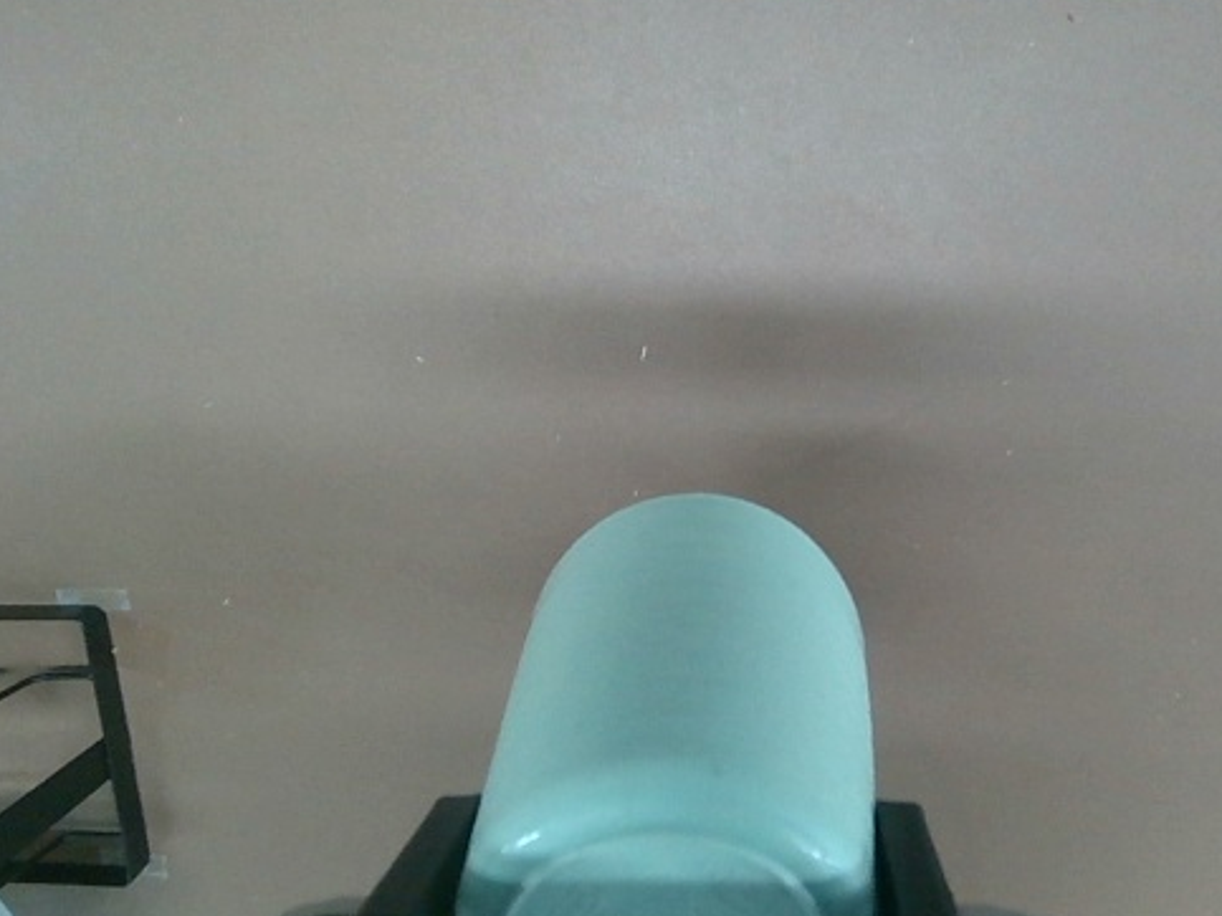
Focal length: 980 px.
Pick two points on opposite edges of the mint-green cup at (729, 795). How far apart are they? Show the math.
Actual span ≈ 5.5 cm
Opposite edges: (484, 795), (874, 795)
Apparent span = 874 − 484 = 390 px
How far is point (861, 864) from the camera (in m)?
0.129
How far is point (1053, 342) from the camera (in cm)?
37.9
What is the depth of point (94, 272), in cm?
37.6
